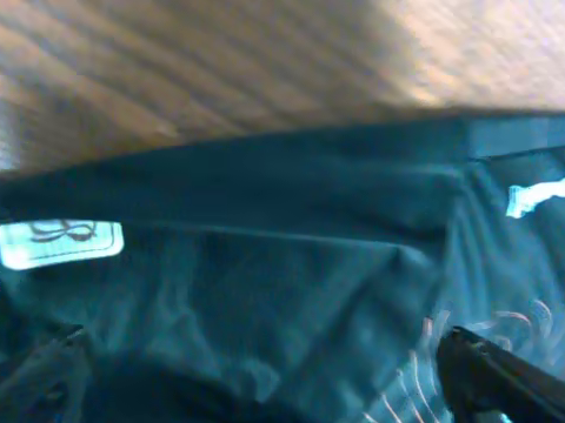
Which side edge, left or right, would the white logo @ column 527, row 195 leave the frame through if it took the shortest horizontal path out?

right

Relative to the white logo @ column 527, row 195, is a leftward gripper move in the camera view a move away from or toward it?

away from

